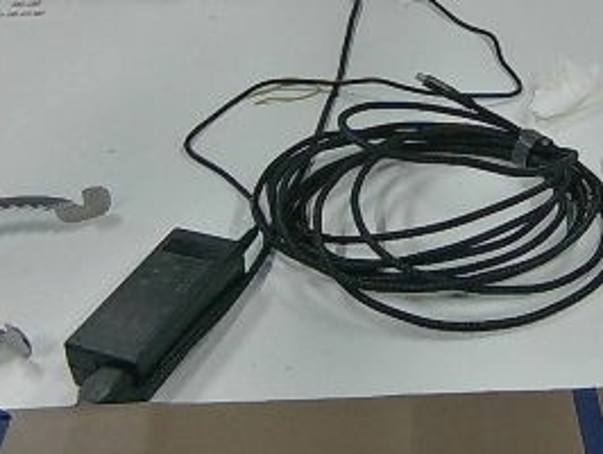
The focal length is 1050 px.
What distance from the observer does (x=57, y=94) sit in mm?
840

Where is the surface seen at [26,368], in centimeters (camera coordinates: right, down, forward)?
(-14.3, 7.4, 58.8)

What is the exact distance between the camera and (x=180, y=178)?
0.728 meters

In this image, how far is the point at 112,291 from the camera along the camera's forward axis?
63.5 cm

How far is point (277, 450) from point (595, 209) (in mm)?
300

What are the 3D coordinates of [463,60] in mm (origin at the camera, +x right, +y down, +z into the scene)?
(129, -134, 833)

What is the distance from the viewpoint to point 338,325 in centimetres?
59.1

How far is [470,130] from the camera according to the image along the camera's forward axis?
714 millimetres

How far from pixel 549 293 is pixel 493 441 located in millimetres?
199

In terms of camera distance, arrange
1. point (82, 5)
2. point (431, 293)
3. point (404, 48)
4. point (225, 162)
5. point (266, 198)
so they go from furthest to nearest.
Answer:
point (82, 5) → point (404, 48) → point (225, 162) → point (266, 198) → point (431, 293)

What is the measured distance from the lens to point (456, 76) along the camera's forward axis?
81.3 centimetres

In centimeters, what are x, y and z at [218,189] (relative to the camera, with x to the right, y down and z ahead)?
(-5.4, -2.5, 71.3)

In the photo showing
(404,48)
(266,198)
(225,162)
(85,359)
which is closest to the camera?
(85,359)

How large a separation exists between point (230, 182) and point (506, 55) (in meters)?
0.264

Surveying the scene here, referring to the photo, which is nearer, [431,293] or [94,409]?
[94,409]

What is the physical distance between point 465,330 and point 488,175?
15.0 cm

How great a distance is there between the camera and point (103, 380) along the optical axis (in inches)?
21.32

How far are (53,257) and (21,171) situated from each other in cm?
11.0

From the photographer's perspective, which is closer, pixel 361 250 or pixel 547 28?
pixel 361 250

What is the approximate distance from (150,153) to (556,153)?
28.3 centimetres

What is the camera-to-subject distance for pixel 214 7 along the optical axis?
952 millimetres

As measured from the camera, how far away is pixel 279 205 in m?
0.670
